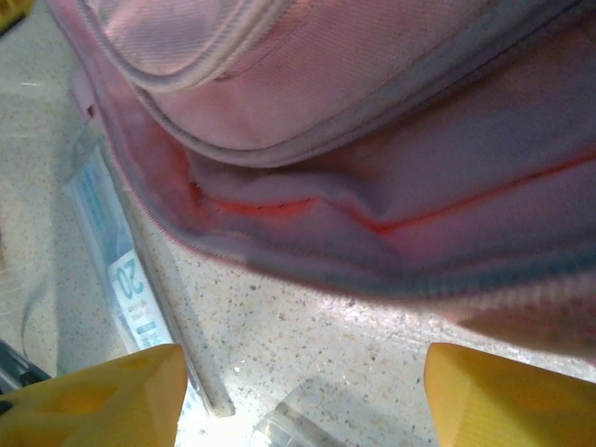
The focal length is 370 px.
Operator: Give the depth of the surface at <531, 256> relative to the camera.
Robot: 11.8 centimeters
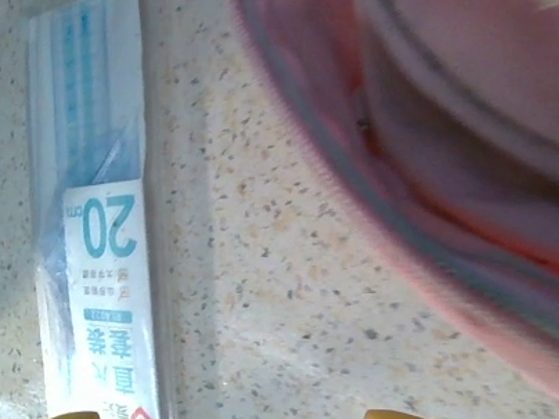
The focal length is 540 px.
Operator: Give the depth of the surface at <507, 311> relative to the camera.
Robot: 14.9 centimeters
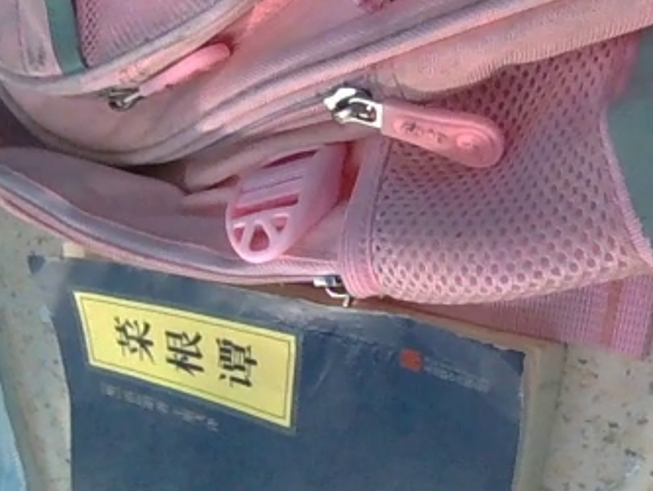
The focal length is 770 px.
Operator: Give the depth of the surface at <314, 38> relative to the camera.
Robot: 19.9 centimeters
